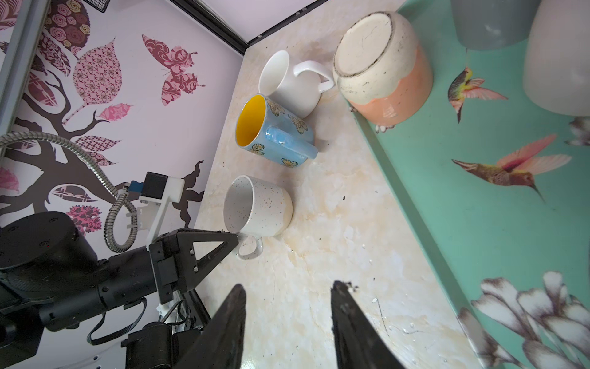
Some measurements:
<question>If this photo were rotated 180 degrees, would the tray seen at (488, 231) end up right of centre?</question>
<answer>no</answer>
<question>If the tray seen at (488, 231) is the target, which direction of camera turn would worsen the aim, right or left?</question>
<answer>left</answer>
